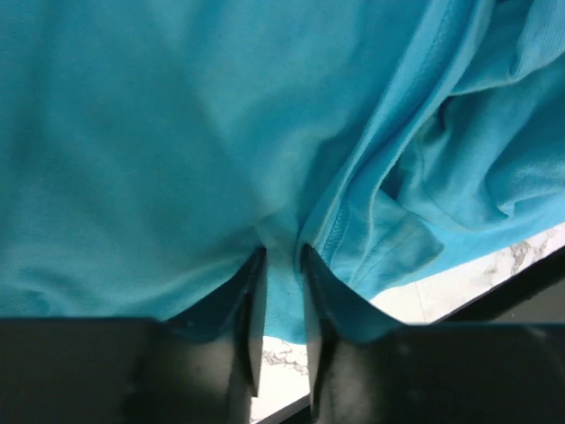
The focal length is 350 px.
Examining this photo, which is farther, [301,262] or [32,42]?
[301,262]

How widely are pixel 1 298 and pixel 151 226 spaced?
0.176 ft

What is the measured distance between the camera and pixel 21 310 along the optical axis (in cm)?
12.2

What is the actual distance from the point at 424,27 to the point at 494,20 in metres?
0.023

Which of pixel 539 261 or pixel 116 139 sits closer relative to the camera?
pixel 116 139

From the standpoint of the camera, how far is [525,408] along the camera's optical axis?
0.094 feet

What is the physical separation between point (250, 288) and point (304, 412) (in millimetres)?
175

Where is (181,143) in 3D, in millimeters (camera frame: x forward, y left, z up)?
(110, 31, 21)

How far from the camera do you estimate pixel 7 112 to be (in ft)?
0.303

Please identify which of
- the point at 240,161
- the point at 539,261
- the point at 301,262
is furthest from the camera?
the point at 539,261

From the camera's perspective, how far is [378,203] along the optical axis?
0.138m

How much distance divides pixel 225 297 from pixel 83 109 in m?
0.065

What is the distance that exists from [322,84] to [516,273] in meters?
0.203

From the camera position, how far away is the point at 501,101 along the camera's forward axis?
0.116m

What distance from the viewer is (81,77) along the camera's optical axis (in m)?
0.093

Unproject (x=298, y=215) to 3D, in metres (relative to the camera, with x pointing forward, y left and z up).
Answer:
(0.136, -0.006, -0.001)

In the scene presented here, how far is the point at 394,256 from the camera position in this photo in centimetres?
15.6

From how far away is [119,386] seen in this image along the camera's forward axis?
0.122ft

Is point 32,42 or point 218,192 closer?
point 32,42

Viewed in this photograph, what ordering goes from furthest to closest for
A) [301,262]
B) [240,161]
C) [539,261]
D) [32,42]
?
1. [539,261]
2. [301,262]
3. [240,161]
4. [32,42]

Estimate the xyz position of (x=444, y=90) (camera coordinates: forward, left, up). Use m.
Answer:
(0.108, -0.050, 0.038)

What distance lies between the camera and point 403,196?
136 millimetres

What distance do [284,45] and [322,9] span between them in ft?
0.048
